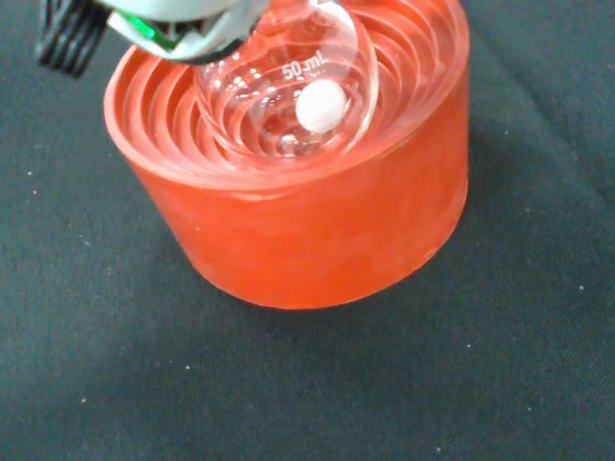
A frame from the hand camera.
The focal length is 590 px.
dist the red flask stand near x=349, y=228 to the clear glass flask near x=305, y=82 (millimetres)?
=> about 38mm
